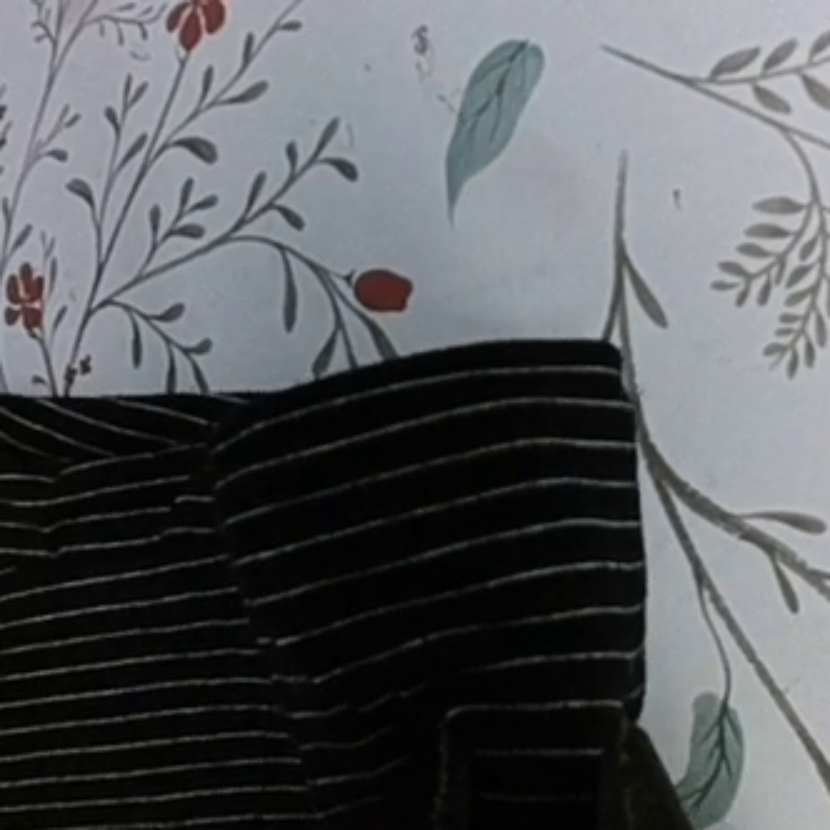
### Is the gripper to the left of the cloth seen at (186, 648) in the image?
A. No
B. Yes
A

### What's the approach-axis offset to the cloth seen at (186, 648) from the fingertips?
3.0 cm

